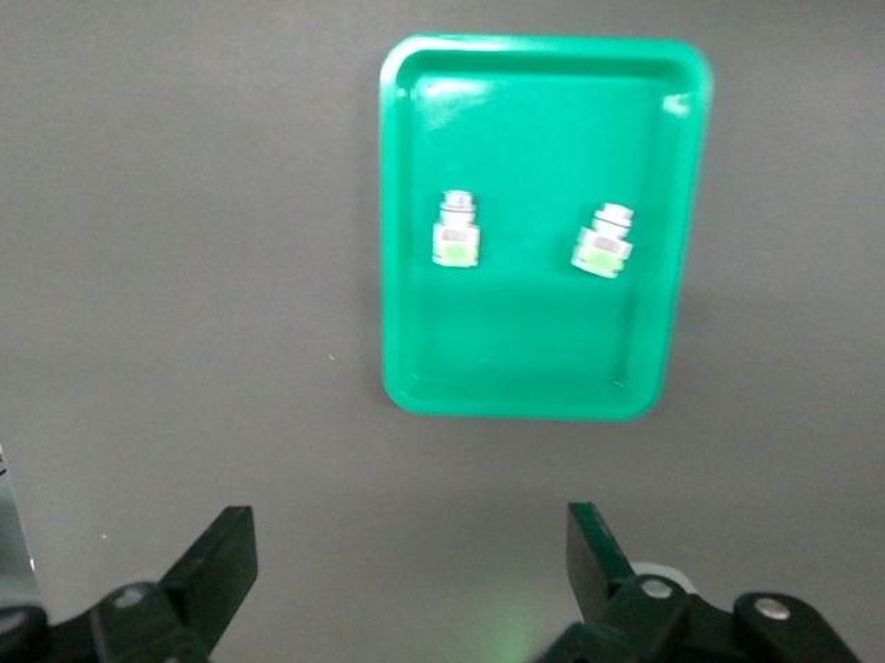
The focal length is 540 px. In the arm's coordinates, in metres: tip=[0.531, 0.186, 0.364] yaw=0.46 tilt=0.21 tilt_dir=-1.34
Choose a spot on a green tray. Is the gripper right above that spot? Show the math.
Green tray: pixel (524, 347)
Going straight down, the gripper lands at: (453, 293)
Offset right in the picture ~ 0.070 m
Offset up in the picture ~ -0.056 m
Picture right, in the arm's axes = (cos(yaw), sin(yaw)) = (cos(0.46), sin(0.46)) = (0.896, 0.444)
Picture up, in the arm's axes = (-sin(yaw), cos(yaw)) = (-0.444, 0.896)
Move = offset right * picture right + offset up * picture up = 0.070 * (0.896, 0.444) + (-0.056) * (-0.444, 0.896) = (0.088, -0.019) m
Target = tip + move = (0.531, 0.186) + (0.088, -0.019) = (0.619, 0.167) m
Length of the move = sqrt(0.088**2 + (-0.019)**2) = 0.090 m
Lined up (within 0.02 m)? 0.090 >= 0.02, so no
